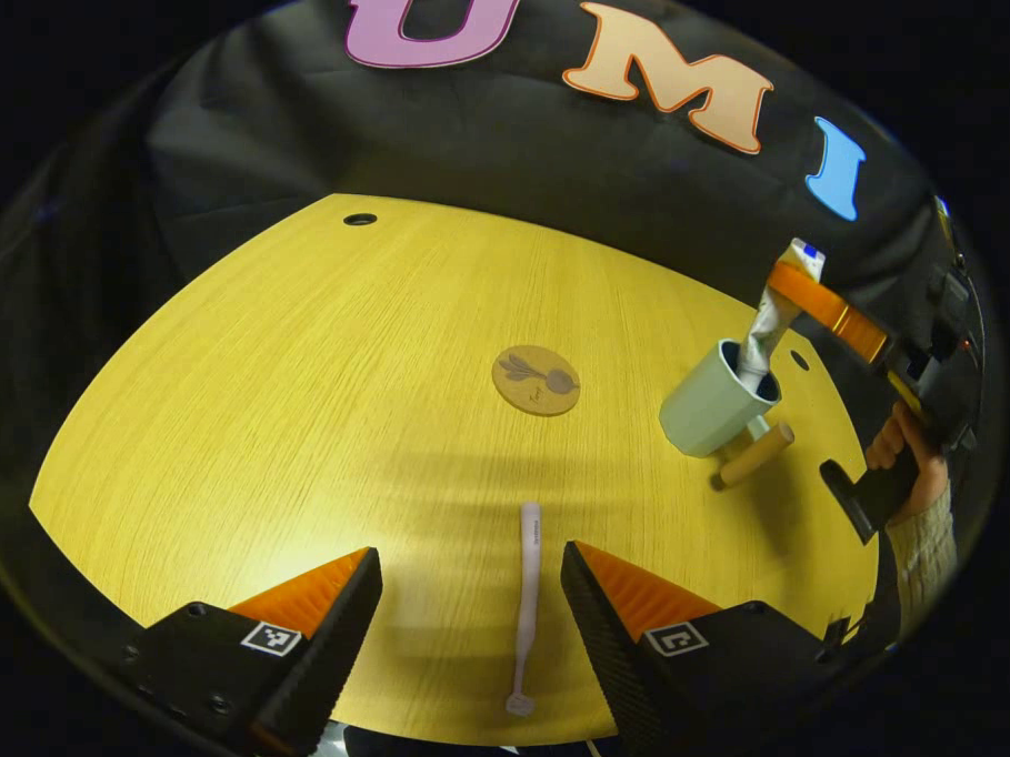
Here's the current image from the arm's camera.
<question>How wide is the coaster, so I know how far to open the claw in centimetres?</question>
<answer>about 7.4 cm</answer>
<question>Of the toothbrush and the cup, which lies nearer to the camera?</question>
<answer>the toothbrush</answer>
